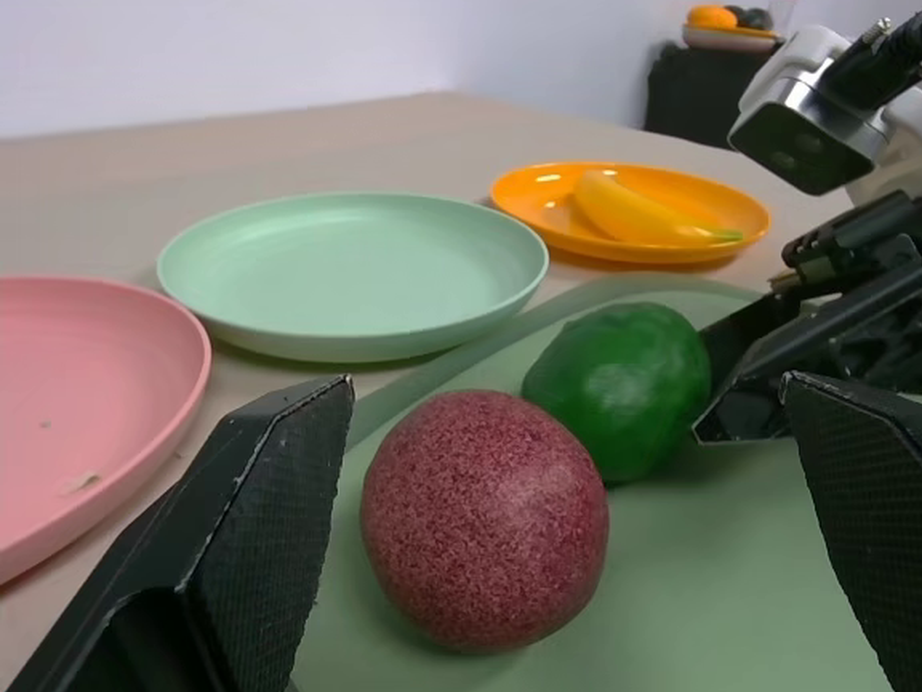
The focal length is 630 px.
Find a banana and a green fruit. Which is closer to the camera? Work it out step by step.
Banana: pixel (625, 213), depth ≈ 40.9 cm
Green fruit: pixel (625, 377), depth ≈ 20.2 cm
Comparison: 20.2 < 40.9
Closer: green fruit
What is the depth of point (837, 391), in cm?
8.7
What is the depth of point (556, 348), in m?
0.226
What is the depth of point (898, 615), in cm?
7.2
